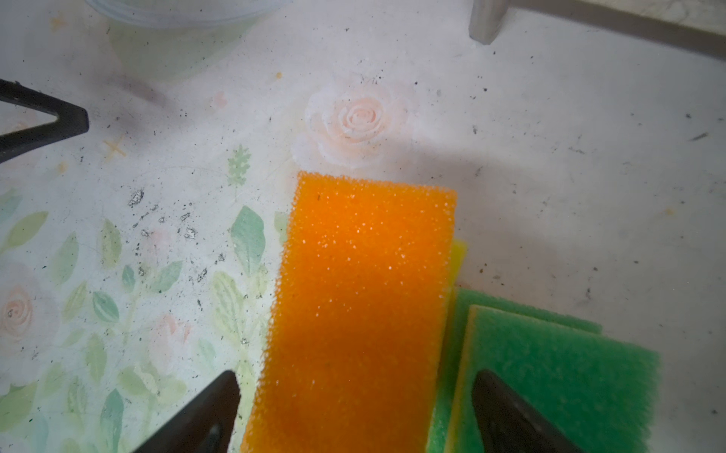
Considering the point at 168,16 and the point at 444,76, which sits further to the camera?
the point at 168,16

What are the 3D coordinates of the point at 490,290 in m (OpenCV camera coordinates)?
(0.091, 0.034, 0.172)

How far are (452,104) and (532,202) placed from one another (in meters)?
0.089

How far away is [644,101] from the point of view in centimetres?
17.1

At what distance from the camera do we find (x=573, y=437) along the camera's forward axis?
0.101 m

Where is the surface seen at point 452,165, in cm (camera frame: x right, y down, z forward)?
(7.1, -4.9, 18.8)

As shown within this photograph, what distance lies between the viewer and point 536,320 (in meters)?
0.111

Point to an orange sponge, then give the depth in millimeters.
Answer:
[365, 294], 103 millimeters

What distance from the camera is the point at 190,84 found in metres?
0.241

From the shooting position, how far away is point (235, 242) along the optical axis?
21.0 cm

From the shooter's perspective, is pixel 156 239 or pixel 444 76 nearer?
pixel 444 76

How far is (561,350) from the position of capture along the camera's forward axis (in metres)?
0.106

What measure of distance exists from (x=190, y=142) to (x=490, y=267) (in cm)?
27.0

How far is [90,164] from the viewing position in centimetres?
25.0

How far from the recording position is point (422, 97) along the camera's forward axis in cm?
19.9

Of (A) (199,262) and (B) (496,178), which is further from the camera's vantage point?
(A) (199,262)

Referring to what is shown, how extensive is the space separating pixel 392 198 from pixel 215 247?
0.172 m

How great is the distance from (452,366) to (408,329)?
47 millimetres
